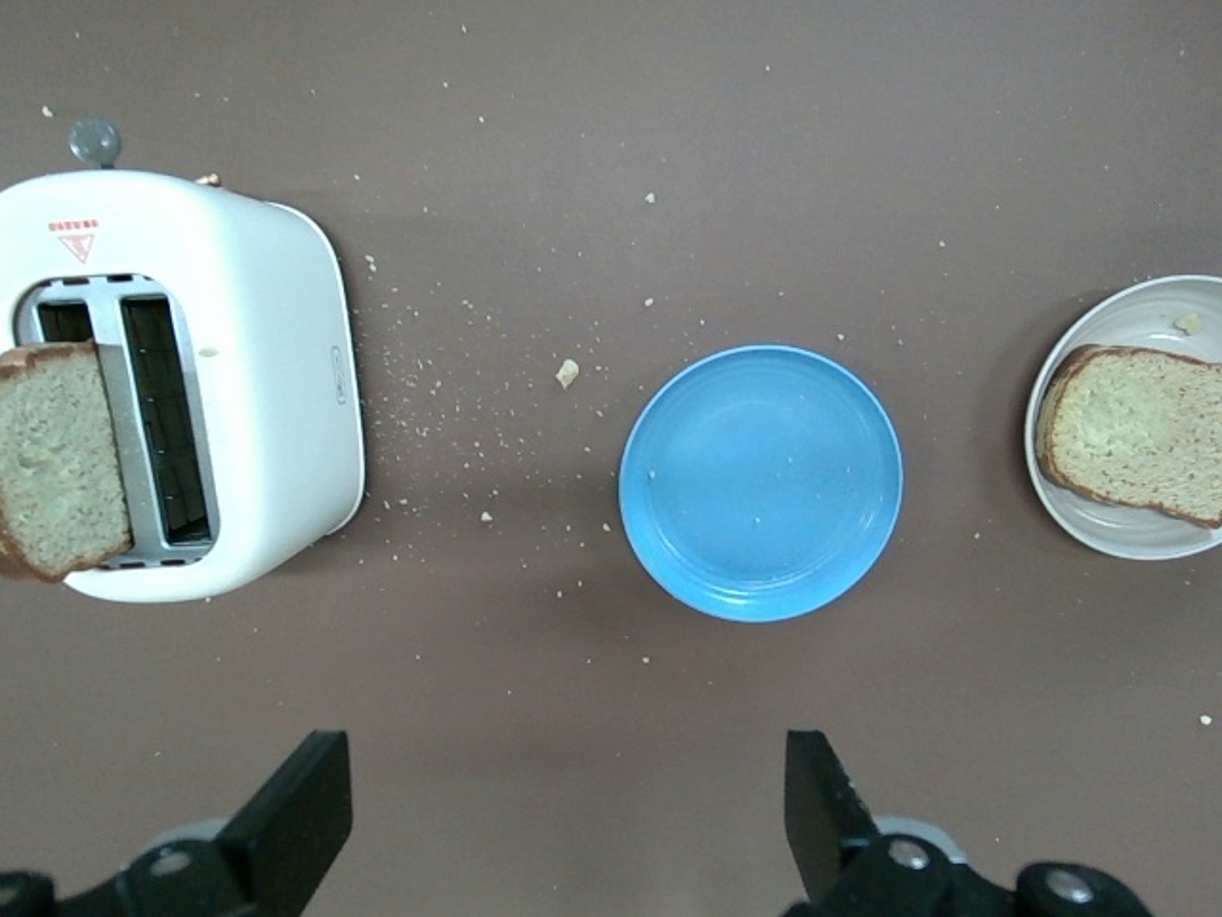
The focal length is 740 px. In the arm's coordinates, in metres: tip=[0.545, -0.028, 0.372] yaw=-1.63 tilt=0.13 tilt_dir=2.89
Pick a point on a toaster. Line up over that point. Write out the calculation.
Toaster: at (205, 291)
Where the gripper would land: (616, 438)
Offset right in the image: about -0.195 m
Offset up in the image: about 0.106 m
Image right, in the arm's axes = (cos(yaw), sin(yaw)) = (cos(-1.63), sin(-1.63)) = (-0.059, -0.998)
Image up, in the arm's axes = (-sin(yaw), cos(yaw)) = (0.998, -0.059)
Move = offset right * image right + offset up * image up = -0.195 * (-0.059, -0.998) + 0.106 * (0.998, -0.059) = (0.117, 0.188) m
New position = tip + move = (0.545, -0.028) + (0.117, 0.188) = (0.662, 0.160) m
Length of the move = sqrt(0.117^2 + 0.188^2) = 0.221 m
Lined up before the move (within 0.02 m)? 0.221 >= 0.02, so no
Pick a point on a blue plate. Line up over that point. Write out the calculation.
Blue plate: at (760, 472)
Where the gripper would land: (616, 438)
Offset right in the image: about 0.103 m
Offset up in the image: about -0.027 m
Image right, in the arm's axes = (cos(yaw), sin(yaw)) = (cos(-1.63), sin(-1.63)) = (-0.059, -0.998)
Image up, in the arm's axes = (-sin(yaw), cos(yaw)) = (0.998, -0.059)
Move = offset right * image right + offset up * image up = 0.103 * (-0.059, -0.998) + (-0.027) * (0.998, -0.059) = (-0.033, -0.101) m
New position = tip + move = (0.545, -0.028) + (-0.033, -0.101) = (0.512, -0.129) m
Length of the move = sqrt((-0.033)^2 + (-0.101)^2) = 0.106 m
Lined up before the move (within 0.02 m)? 0.106 >= 0.02, so no
